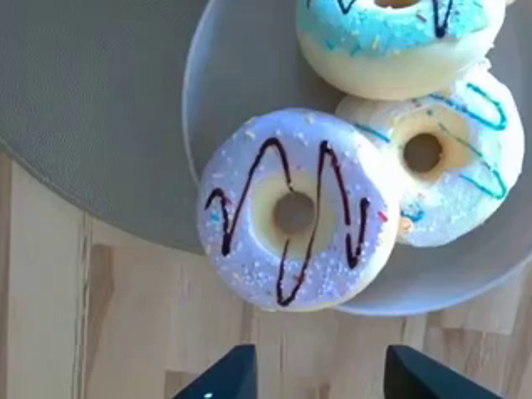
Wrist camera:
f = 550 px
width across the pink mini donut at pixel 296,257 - 8 cm.
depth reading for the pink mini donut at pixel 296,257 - 23 cm.
